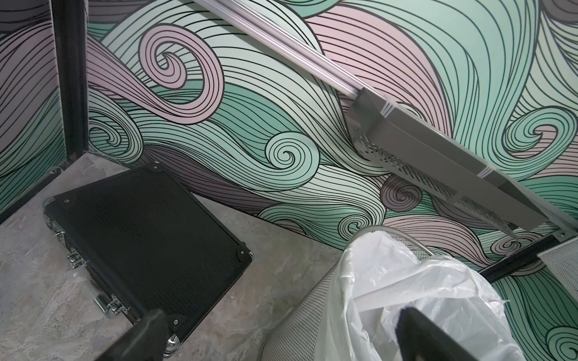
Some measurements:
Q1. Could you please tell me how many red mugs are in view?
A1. None

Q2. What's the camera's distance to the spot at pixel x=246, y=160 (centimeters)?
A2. 56.9cm

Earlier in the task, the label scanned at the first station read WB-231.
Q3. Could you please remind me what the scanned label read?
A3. WB-231

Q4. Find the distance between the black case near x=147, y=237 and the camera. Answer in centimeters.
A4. 39.6cm

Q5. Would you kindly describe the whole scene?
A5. A black case with silver-coloured latches lies on a pale, stone-like surface, near a mesh wastebasket lined with a white bag. Behind them is a wall with a swirling pattern in green, pink and dark tones, and a metal rail with a grey fixture runs across in front of it.

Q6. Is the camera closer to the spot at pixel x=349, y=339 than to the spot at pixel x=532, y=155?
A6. yes

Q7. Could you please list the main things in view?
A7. Black case, mesh wastebasket with white liner, metal rail, swirl-patterned wall

